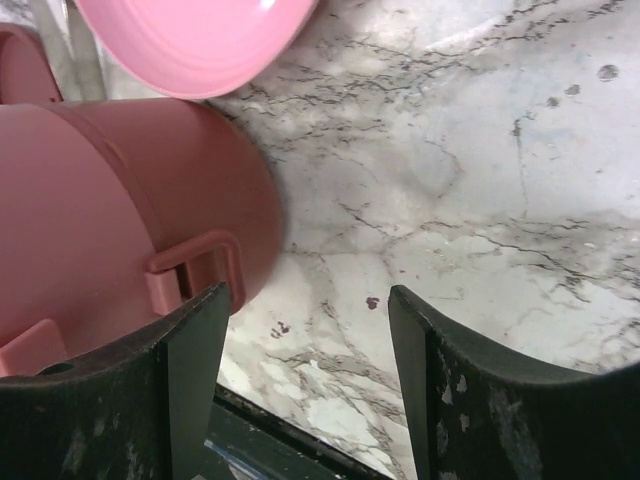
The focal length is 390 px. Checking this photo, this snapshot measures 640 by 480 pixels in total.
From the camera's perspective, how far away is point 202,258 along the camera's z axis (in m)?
0.163

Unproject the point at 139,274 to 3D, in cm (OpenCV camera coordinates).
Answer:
(-6.9, 1.2, 14.6)

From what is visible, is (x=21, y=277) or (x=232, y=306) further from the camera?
(x=232, y=306)

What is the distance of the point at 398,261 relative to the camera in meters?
0.218

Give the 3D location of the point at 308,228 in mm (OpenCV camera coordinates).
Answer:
(-9, -9, 241)

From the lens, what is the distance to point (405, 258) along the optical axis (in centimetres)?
21.5

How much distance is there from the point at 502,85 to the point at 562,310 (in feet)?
0.349

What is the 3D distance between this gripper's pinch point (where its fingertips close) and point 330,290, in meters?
0.102

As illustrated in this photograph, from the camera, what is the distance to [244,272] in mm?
201

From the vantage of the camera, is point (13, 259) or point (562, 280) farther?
point (562, 280)

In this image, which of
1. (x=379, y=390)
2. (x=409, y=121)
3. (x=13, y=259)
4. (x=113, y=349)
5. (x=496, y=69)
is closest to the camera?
(x=113, y=349)

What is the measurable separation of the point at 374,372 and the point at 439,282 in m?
0.083

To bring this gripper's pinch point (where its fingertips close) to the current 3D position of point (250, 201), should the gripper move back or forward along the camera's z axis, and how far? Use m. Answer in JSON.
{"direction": "forward", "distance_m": 0.053}

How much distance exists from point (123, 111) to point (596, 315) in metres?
0.234

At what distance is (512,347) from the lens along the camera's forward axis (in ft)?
0.659

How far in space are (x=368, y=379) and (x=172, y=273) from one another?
0.162 metres

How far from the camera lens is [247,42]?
21.1cm

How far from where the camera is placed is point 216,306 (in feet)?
0.428

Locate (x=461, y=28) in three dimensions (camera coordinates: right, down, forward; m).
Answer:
(0.058, -0.090, 0.164)

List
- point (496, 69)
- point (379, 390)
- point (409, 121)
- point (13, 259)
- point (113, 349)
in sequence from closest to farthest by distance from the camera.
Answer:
point (113, 349)
point (13, 259)
point (496, 69)
point (409, 121)
point (379, 390)

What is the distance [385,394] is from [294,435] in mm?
115

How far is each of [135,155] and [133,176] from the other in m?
0.012

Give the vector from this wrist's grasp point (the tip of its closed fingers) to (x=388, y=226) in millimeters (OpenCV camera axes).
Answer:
(41, -28, 64)

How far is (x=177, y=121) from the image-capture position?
0.629ft

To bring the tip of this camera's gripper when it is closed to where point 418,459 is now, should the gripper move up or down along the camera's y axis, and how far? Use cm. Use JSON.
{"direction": "down", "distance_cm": 3.9}

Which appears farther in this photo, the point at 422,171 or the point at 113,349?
the point at 422,171

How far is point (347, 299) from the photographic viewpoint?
9.67 inches
